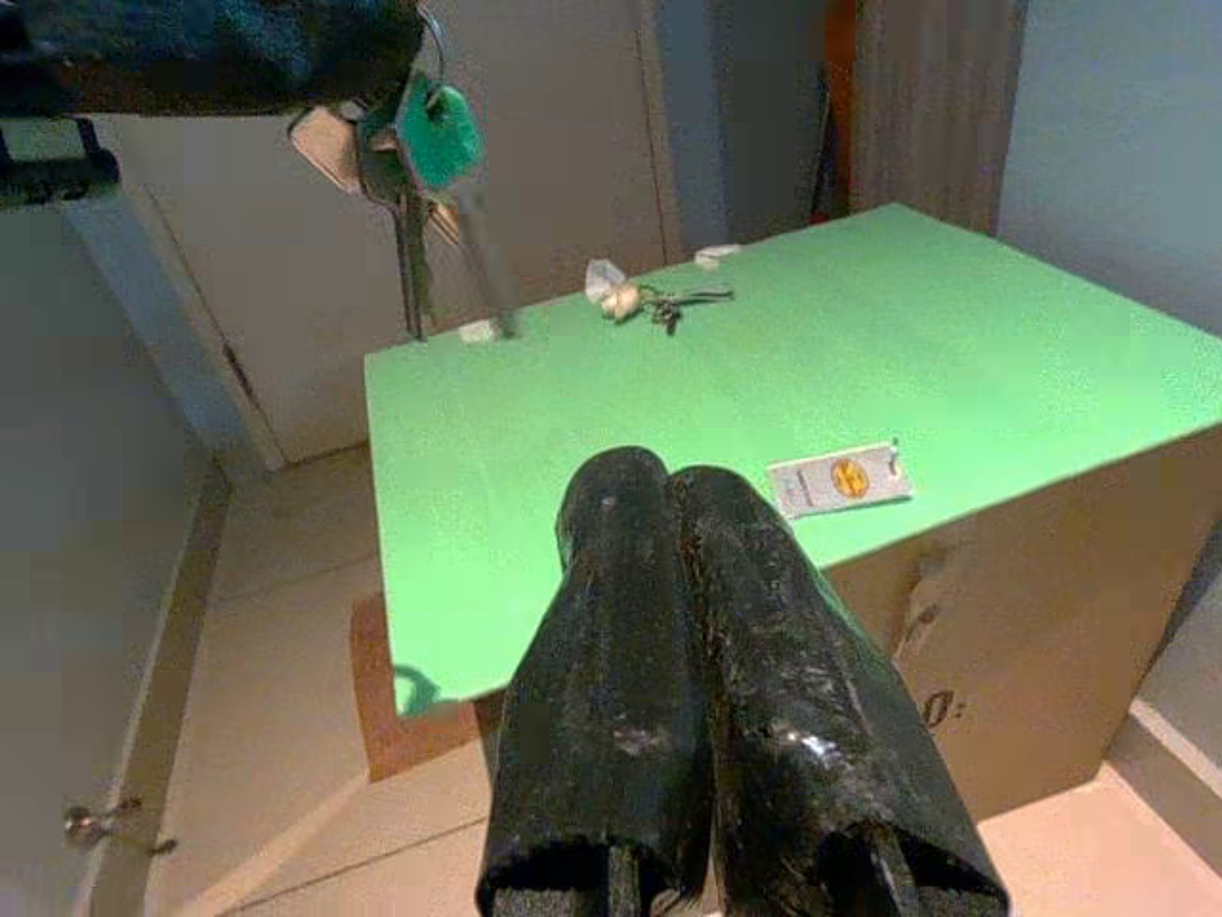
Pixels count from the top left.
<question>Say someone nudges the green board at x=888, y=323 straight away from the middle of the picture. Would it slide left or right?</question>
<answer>Right</answer>
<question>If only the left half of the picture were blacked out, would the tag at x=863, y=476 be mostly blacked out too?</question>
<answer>No</answer>
